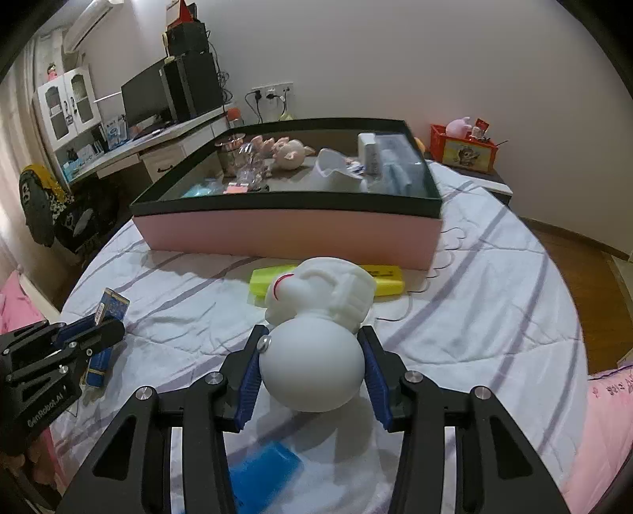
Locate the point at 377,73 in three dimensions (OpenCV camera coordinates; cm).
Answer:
(32.6, -98.5, 88.5)

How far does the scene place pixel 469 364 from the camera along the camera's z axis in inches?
4.45

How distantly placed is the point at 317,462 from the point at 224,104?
1543 millimetres

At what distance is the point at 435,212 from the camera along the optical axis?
0.443 feet

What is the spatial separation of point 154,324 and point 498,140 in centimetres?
159.5

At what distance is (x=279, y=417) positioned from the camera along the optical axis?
111 millimetres

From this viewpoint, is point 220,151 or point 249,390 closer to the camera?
point 249,390

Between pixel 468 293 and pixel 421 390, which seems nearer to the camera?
pixel 421 390

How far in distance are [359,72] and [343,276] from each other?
129.2 cm

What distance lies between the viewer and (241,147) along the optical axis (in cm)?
26.9

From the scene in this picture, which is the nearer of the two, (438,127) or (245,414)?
(245,414)

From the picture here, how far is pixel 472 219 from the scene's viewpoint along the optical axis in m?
0.200

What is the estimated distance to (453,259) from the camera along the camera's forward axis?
170mm

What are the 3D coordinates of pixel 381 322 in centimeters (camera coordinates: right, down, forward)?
(4.3, 3.1, 14.3)

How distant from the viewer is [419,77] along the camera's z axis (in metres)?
0.836

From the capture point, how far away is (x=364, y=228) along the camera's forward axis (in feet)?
0.509

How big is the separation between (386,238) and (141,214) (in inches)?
8.77
